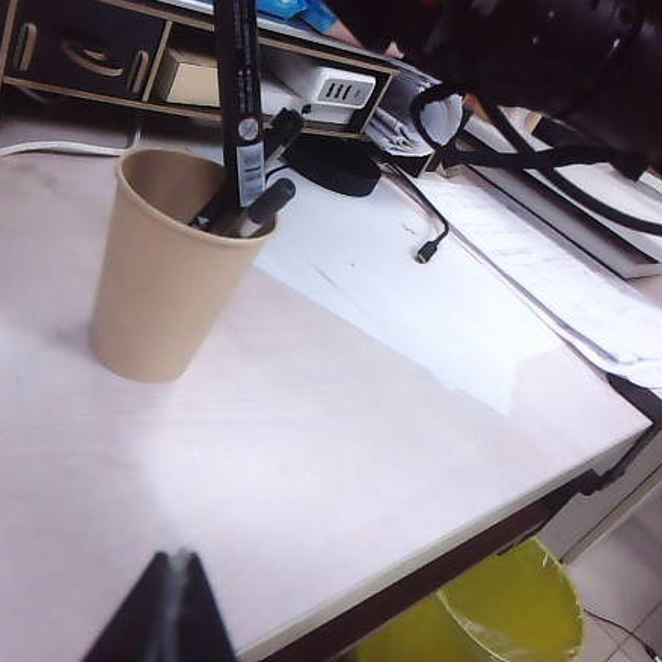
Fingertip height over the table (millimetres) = 137
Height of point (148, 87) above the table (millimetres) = 53
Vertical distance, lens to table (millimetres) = 220
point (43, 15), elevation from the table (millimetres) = 87
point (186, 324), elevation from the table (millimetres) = 41
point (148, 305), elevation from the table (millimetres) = 45
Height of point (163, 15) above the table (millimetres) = 105
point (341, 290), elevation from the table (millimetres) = 0
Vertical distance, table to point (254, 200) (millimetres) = 103
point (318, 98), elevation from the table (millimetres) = 65
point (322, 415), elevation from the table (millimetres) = 0
